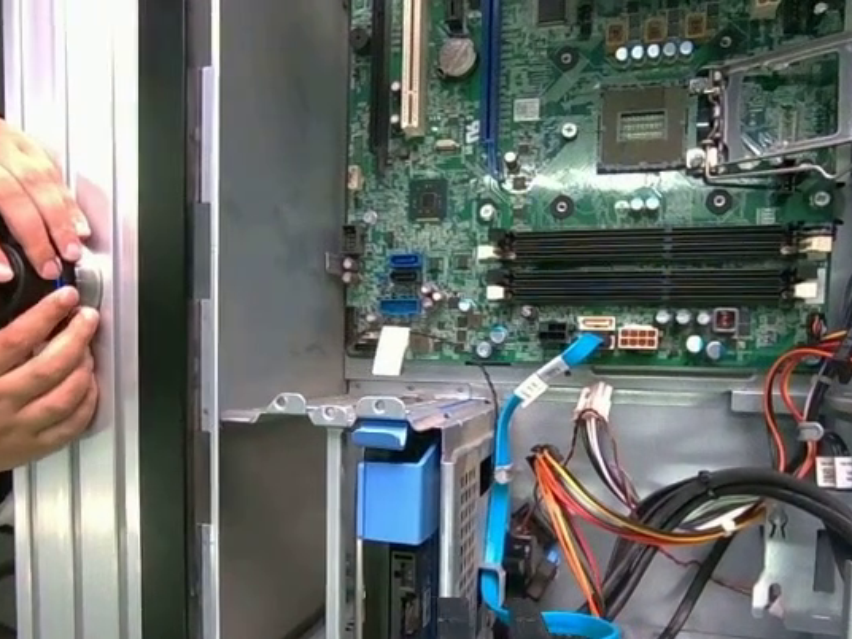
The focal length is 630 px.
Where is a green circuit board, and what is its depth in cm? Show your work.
Position in the image: (431, 202)
Endpoints: (348, 178), (834, 187)
Apparent size = √((834 − 348)² + (187 − 178)²) = 486 px
Real size ≈ 24.4 cm
Depth = focal length × real size / apparent size = 630 × 24.4 / 486 = 31.6 cm
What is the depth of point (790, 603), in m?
0.265
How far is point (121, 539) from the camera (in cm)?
44.1
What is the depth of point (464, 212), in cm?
33.9
